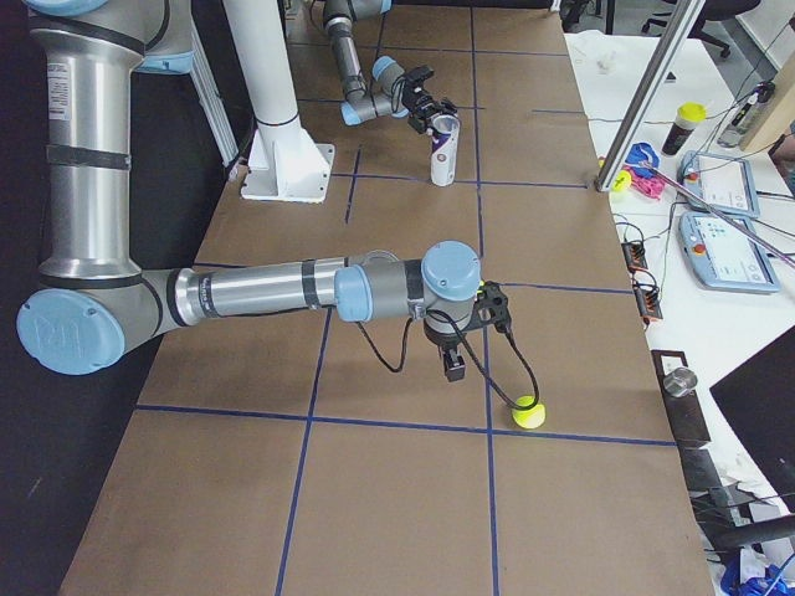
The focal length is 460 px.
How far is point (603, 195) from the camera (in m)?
1.42
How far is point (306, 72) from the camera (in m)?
1.83
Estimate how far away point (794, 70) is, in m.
1.50
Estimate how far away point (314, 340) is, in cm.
112.9
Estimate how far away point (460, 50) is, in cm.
193.8
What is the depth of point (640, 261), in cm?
137.2
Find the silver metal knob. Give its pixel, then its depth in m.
(678, 383), 1.079 m
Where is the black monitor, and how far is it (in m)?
(754, 399), 0.897 m
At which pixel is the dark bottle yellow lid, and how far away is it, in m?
(688, 113), 1.560 m
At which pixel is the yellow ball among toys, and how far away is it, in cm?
(621, 181), 154.7 cm
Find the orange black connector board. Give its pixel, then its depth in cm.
(646, 291), 129.9 cm
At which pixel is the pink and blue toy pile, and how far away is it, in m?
(646, 175), 1.605 m
